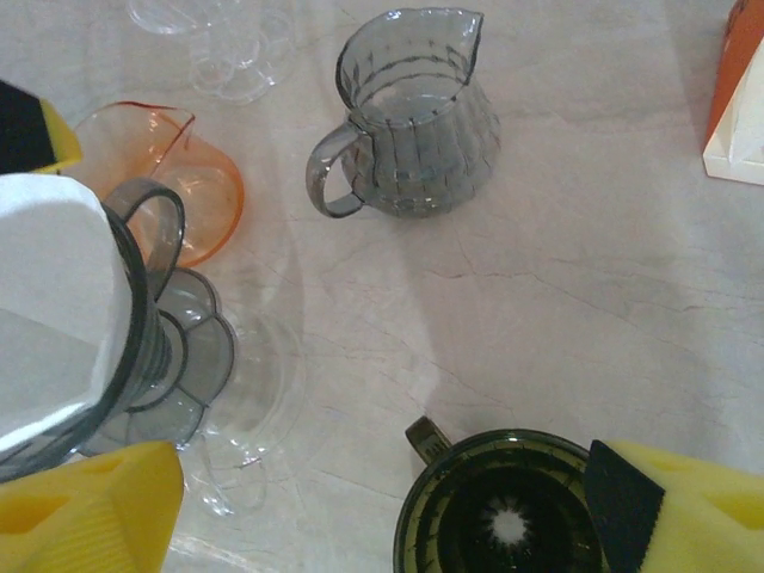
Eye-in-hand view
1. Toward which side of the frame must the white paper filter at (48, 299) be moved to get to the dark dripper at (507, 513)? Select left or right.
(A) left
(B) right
B
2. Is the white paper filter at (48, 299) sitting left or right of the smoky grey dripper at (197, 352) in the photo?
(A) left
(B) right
A
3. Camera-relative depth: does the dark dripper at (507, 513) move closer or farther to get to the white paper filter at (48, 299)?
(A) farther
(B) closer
B
